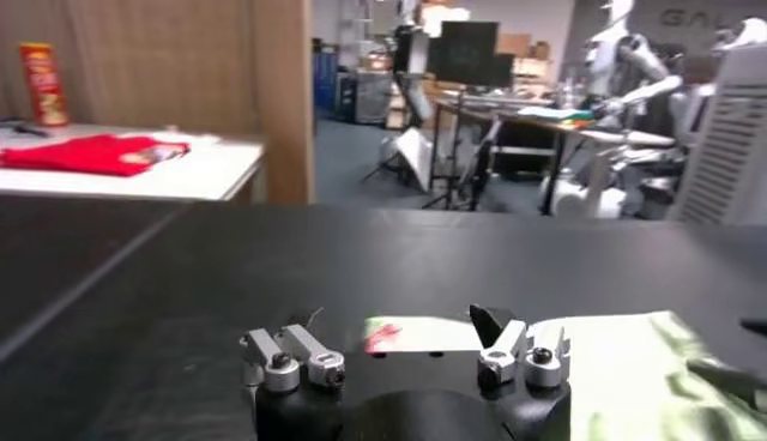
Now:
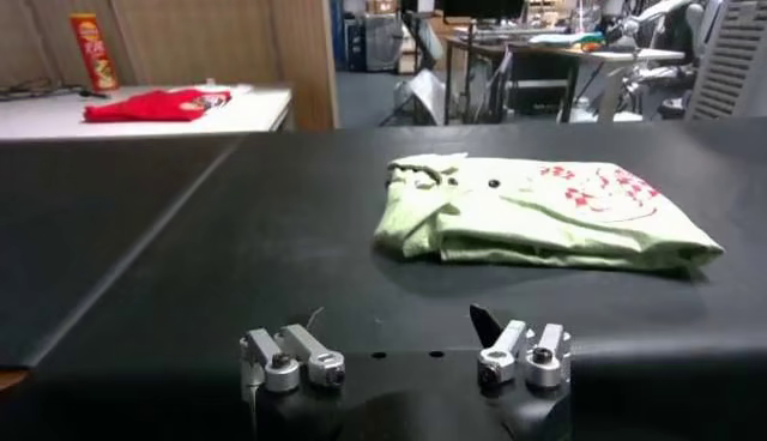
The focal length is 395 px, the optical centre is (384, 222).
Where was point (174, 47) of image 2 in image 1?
[142, 87]
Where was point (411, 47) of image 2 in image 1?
[400, 104]
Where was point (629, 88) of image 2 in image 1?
[614, 166]
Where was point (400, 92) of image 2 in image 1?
[387, 148]
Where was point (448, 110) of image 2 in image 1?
[434, 170]
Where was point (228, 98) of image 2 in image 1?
[185, 151]
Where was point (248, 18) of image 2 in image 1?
[228, 65]
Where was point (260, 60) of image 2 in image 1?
[237, 108]
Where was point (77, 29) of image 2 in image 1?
[25, 59]
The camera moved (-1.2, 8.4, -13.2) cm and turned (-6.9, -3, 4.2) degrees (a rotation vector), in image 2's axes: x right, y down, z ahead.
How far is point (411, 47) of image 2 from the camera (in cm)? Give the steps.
Same point in image 1: (400, 104)
Lens distortion: small
With the camera's turn undone = (400, 104) rotated by (6.9, 3, -4.2) degrees = (411, 48)
Parallax in y = 48 - 47 = 1 px, too small to triangulate
Estimated depth: about 586.6 cm
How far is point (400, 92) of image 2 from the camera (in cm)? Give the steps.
Same point in image 1: (387, 148)
Lens distortion: small
With the camera's turn undone = (387, 148) rotated by (6.9, 3, -4.2) degrees = (401, 96)
Parallax in y = 96 - 92 = 4 px, too small to triangulate
Estimated depth: about 413.4 cm
